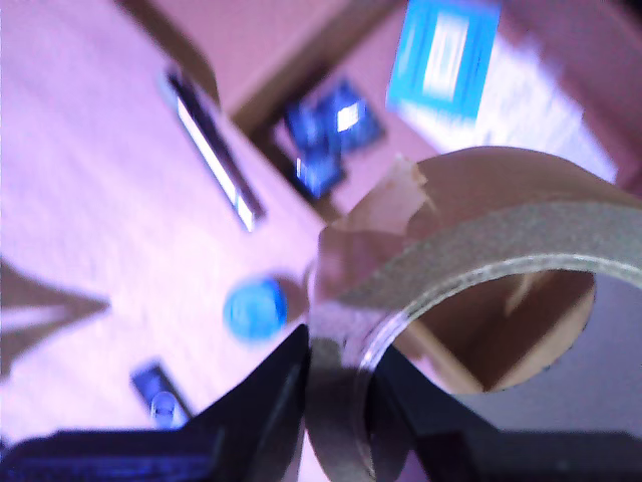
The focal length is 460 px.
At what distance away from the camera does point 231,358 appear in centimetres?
30.2

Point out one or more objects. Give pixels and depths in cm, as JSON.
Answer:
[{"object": "torch", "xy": [213, 151], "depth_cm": 29.7}, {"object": "blue cup", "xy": [253, 306], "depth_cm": 26.3}, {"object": "box", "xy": [302, 60], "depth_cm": 26.7}, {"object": "tape roll", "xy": [471, 272], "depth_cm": 9.3}]

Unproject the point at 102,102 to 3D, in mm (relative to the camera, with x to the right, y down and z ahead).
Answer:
(-150, -93, 308)

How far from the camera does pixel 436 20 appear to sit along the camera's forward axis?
31.8 centimetres

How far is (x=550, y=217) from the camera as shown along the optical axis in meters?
0.09

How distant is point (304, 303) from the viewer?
30.5 centimetres

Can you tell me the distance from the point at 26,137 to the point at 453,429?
0.33 metres

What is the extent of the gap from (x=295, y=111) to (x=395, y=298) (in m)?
0.20

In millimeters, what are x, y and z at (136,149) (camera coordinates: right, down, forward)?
(-127, -62, 307)

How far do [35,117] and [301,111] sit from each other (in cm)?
18.2

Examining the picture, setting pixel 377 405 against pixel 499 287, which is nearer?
pixel 377 405

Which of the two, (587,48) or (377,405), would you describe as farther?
(587,48)

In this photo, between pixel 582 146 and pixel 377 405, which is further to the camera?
pixel 582 146

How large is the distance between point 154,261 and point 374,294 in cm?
24.1

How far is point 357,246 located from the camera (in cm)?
11.2

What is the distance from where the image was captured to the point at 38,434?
29.4cm

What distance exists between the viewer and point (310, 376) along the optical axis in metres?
0.10

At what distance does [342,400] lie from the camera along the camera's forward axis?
106 mm
